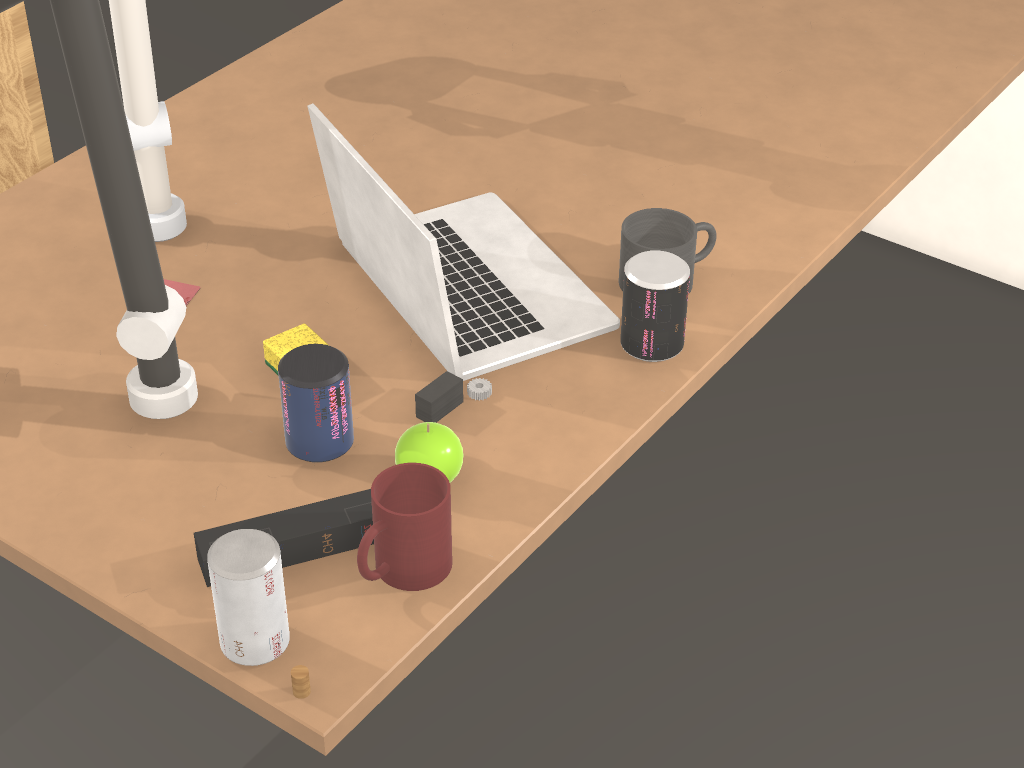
The depth of the laptop at 480,264 is 2.12 m.
Of the spot at pixel 651,449 and the can at 654,305, the one with the larger depth is the spot at pixel 651,449.
The camera sees the gear at 479,389 at a depth of 1.93 m.
Along the camera's viewing axis, the spot at pixel 153,119 is 2.08 m out.
